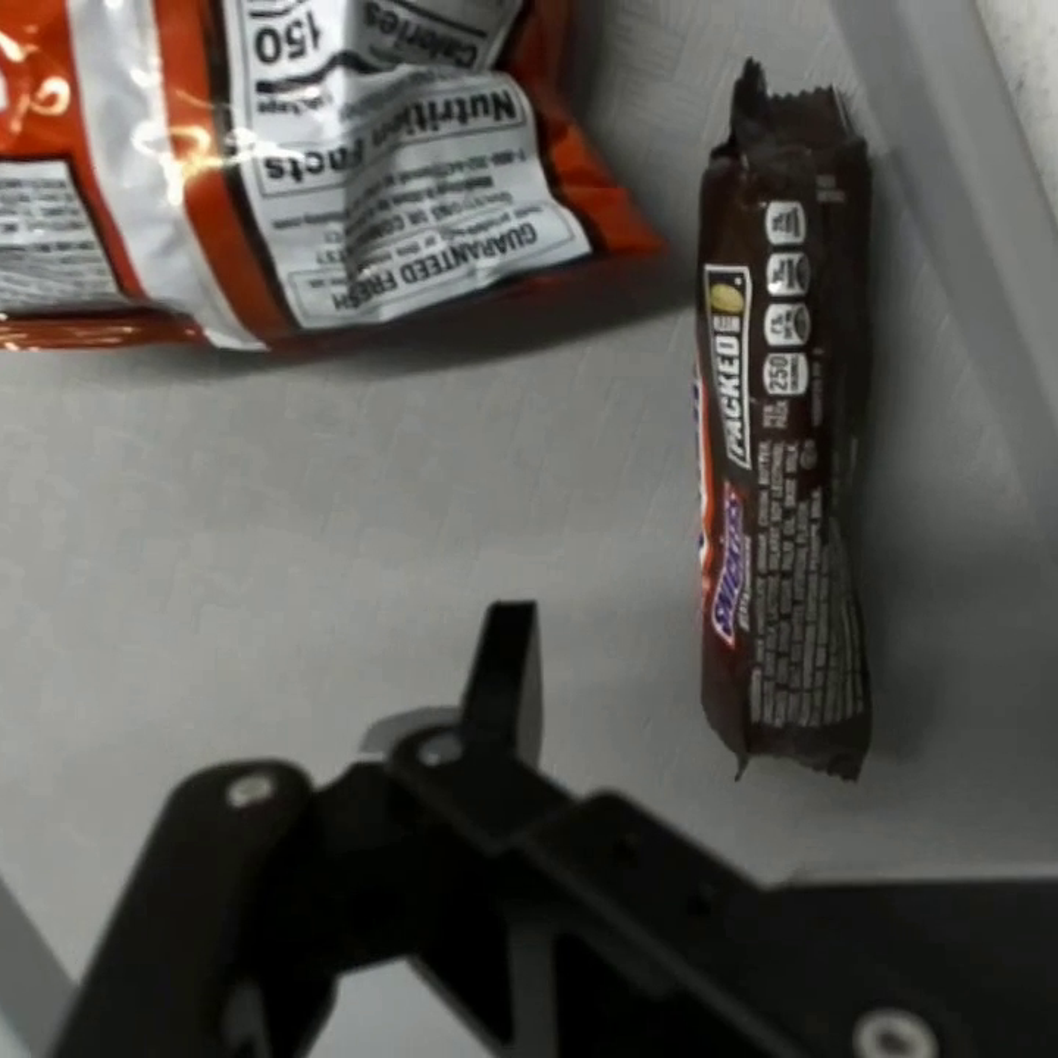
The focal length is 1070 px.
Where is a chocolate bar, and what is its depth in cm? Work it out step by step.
Pixel: (786, 470)
Edge pixels: (783, 94), (783, 758)
Size in pixels = 758 − 94 = 664 px
Physical size ≈ 12.8 cm
Distance = focal length × physical size ÷ size in pixels = 1070 × 12.8 ÷ 664 = 20.6 cm
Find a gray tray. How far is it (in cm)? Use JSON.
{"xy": [191, 588], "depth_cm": 24.5}
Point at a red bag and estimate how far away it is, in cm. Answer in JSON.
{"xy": [265, 169], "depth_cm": 16.2}
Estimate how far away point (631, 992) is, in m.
0.084
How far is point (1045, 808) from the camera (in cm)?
24.0
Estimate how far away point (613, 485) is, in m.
0.229
